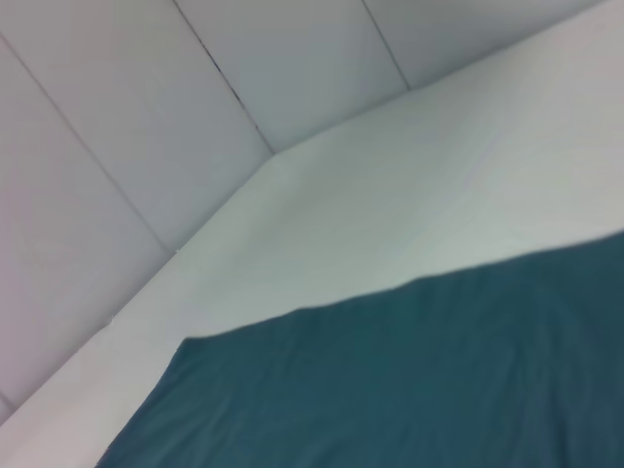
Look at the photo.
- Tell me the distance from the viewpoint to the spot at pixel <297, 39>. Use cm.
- 124.0 centimetres
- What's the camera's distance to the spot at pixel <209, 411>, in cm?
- 56.8 centimetres
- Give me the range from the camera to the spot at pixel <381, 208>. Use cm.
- 76.5 centimetres
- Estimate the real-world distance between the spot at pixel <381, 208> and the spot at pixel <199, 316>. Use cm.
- 28.1 centimetres
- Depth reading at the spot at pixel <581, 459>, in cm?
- 30.9 centimetres
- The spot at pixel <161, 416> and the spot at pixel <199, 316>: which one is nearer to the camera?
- the spot at pixel <161, 416>
